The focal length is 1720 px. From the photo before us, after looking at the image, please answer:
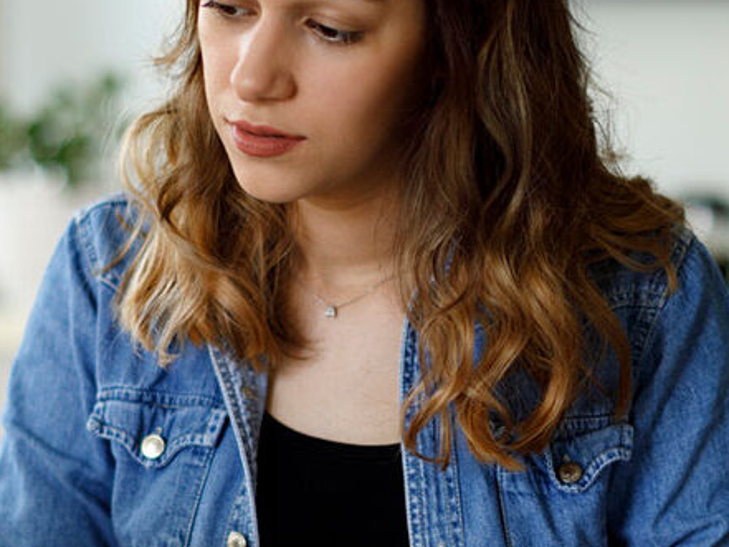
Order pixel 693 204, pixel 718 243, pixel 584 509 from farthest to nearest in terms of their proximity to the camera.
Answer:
pixel 693 204, pixel 718 243, pixel 584 509

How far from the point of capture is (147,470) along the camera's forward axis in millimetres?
1266

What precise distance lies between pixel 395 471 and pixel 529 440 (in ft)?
0.34

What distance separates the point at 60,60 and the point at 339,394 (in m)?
3.73

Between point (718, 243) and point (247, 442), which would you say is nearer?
point (247, 442)

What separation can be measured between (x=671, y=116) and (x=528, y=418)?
327 centimetres

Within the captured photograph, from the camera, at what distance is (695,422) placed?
1197 millimetres

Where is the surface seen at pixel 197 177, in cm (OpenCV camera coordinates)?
(-13, -7, 134)

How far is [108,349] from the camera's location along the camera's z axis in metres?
1.29

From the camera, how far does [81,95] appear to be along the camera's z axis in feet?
8.57

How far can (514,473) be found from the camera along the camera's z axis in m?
1.21

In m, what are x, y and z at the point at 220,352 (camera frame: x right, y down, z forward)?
(-0.11, 0.06, 1.27)

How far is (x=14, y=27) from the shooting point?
4.77 meters

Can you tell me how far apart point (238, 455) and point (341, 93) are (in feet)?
0.91

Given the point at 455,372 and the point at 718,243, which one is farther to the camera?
the point at 718,243

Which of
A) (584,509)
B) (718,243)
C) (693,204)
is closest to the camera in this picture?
(584,509)

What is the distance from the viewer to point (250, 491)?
123cm

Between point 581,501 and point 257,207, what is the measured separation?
347mm

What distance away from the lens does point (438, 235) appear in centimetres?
126

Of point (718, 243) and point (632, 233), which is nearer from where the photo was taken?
point (632, 233)

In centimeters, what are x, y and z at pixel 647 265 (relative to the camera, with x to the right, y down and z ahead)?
(21, -1, 125)

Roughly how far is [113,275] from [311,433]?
20 cm

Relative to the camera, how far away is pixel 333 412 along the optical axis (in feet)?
4.18
